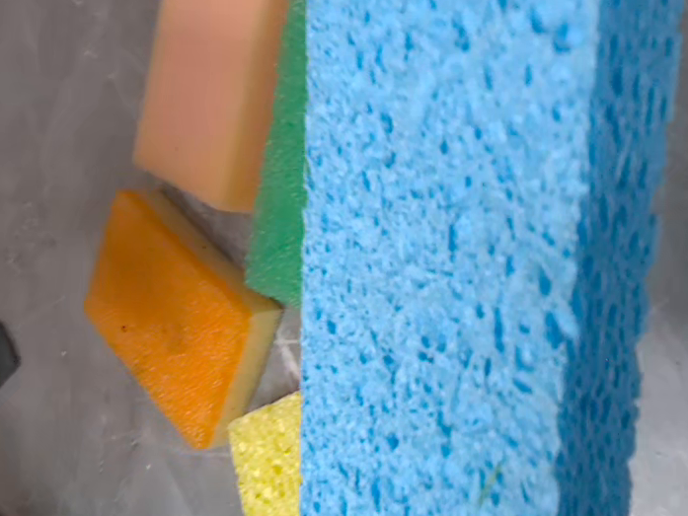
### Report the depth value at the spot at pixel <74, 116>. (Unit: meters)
around 0.457 m

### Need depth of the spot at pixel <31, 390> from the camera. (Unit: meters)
around 0.489 m

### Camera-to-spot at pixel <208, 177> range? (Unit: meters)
around 0.306 m

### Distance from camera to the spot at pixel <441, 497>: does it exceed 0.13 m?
no

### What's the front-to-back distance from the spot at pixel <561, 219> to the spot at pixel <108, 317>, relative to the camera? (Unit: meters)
around 0.299 m

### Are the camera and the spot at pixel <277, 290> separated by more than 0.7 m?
no

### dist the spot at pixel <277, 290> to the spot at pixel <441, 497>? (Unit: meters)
around 0.190 m

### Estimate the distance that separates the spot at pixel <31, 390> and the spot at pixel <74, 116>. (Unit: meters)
around 0.164 m

